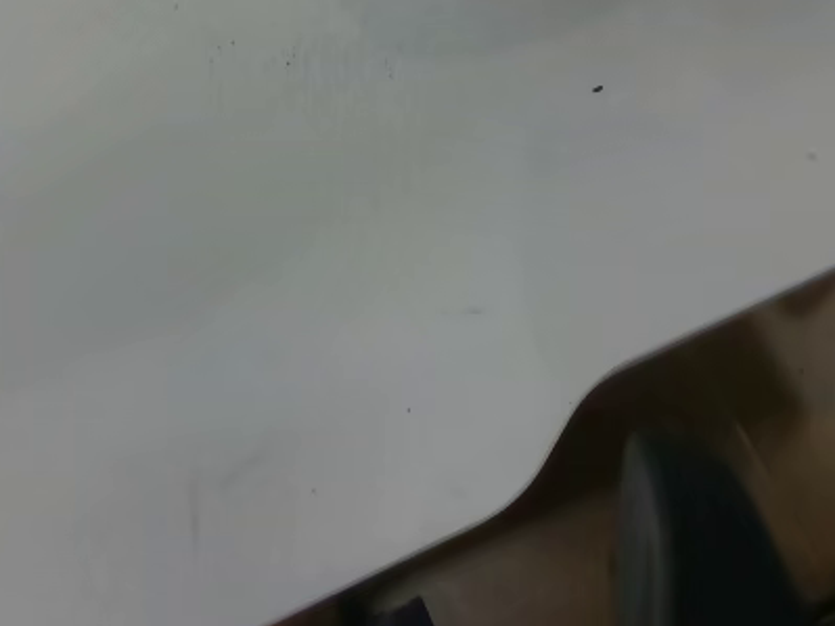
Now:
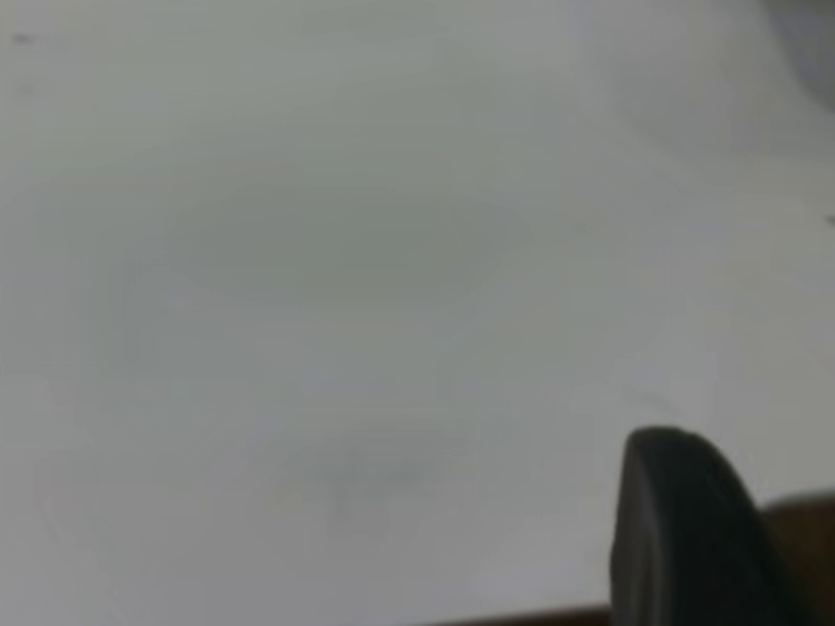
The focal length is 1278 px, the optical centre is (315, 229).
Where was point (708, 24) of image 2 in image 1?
out of view
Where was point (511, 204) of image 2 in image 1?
[286, 151]
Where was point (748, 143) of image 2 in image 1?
[499, 32]
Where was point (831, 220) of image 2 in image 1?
[594, 89]
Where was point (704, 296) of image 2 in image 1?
[492, 195]
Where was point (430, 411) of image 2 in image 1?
[256, 382]
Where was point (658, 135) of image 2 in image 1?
[412, 45]
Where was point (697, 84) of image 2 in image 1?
out of view
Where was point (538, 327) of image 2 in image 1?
[342, 269]
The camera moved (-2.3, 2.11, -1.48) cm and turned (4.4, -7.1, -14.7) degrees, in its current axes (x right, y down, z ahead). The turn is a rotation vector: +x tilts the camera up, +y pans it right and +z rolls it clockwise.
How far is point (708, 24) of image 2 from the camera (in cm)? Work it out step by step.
Same point in image 1: out of view, so can't triangulate
Estimated depth ≈ 48.2 cm
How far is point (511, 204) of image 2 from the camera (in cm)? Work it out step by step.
Same point in image 1: (286, 151)
Lens distortion: small
With the camera's turn undone = (286, 151) rotated by (-4.4, 7.1, 14.7) degrees = (451, 264)
Shift in x = 451 − 511 = -60 px
Pixels from centre = 451 − 315 = 136 px
Depth = (focal length × move right − pixels from centre × move ahead) / shift = (1278 × (-2.3) − 136 × (-1.48)) / (-60) = (-2939.4 − (-201.28)) / (-60) = -2738.12 / (-60) = 45.6 cm
